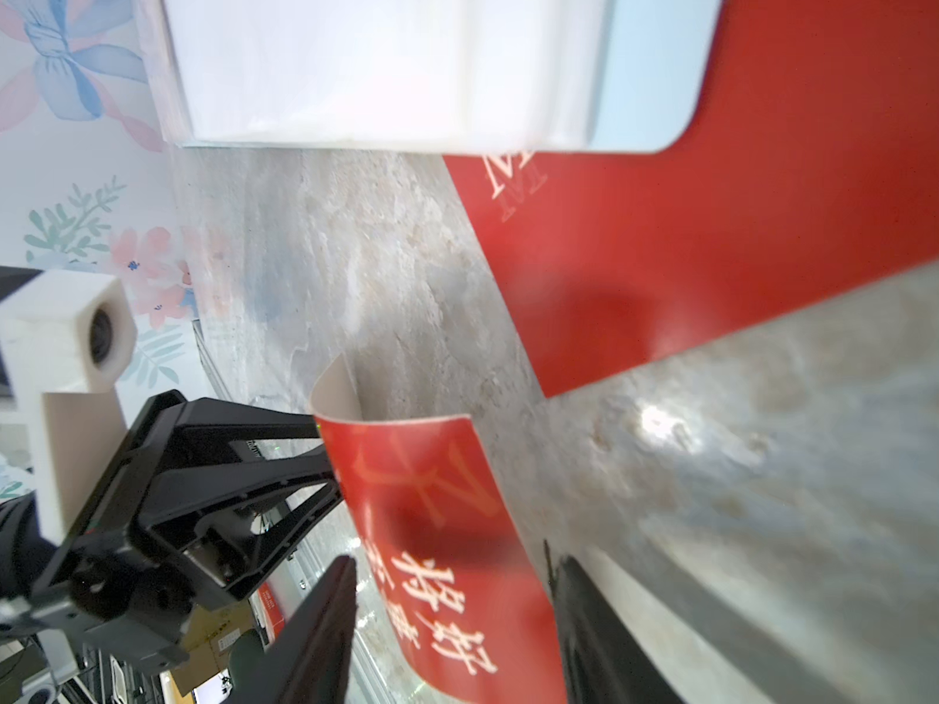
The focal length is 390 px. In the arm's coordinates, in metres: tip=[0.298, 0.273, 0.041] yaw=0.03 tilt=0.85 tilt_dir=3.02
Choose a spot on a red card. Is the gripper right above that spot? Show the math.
Red card: at (859, 155)
Going straight down, the gripper lands at: (545, 512)
Gap right in the image ≈ 0.046 m
Gap up in the image ≈ 0.086 m
Image right, in the arm's axes = (cos(yaw), sin(yaw)) = (cos(0.03), sin(0.03)) = (1.000, 0.030)
Image up, in the arm's axes = (-sin(yaw), cos(yaw)) = (-0.030, 1.000)
Move = gap right · image right + gap up · image up = 0.046 · (1.000, 0.030) + 0.086 · (-0.030, 1.000) = (0.043, 0.087) m
New position = tip + move = (0.298, 0.273) + (0.043, 0.087) = (0.341, 0.360) m
Distance to move = √(0.043² + 0.087²) = 0.097 m
Lined up (within 0.02 m)? 0.097 ≥ 0.02, so no
